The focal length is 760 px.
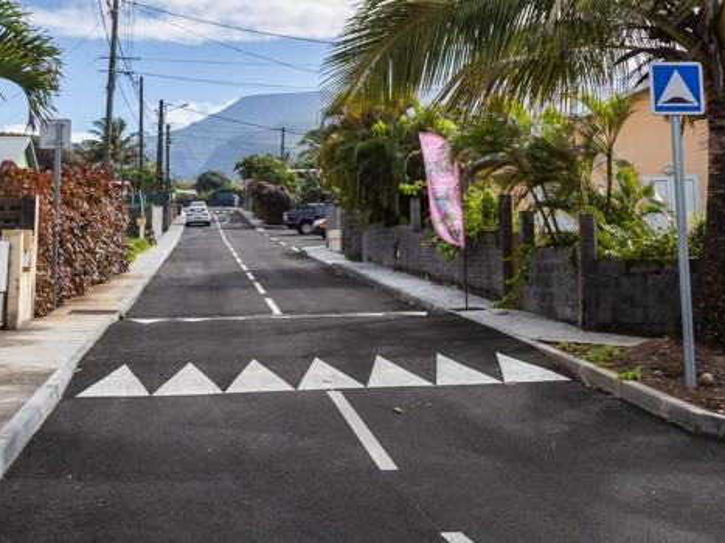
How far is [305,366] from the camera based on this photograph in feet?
29.6

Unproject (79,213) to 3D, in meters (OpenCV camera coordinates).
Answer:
(-6.10, -1.26, 16.12)

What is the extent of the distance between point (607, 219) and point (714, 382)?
5669 millimetres

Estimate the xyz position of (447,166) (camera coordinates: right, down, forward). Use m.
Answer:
(1.77, -2.19, 15.91)

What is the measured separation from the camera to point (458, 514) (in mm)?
4510

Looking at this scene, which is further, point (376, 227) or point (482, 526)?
point (376, 227)

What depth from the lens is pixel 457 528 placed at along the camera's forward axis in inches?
169

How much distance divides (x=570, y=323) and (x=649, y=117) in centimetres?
1072

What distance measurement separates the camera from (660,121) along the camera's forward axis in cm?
2011

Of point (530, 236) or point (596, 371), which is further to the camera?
point (530, 236)

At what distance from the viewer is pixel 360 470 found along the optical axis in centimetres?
530

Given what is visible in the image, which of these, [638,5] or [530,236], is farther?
[530,236]

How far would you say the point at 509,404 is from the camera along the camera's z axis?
293 inches

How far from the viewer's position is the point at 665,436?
6.36 m

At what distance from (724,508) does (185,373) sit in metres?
5.78

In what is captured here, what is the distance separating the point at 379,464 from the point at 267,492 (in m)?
0.95

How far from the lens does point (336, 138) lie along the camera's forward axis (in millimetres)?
26829

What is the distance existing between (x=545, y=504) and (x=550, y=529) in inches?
16.5

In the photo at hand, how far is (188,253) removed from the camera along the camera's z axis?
34.3 metres

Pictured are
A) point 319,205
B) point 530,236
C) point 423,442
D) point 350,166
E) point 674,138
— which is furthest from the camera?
point 319,205

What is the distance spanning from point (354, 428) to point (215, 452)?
4.18 feet

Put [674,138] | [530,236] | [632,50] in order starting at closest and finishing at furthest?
[674,138], [632,50], [530,236]

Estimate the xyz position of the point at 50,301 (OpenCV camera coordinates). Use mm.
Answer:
(-5633, 547, 13451)
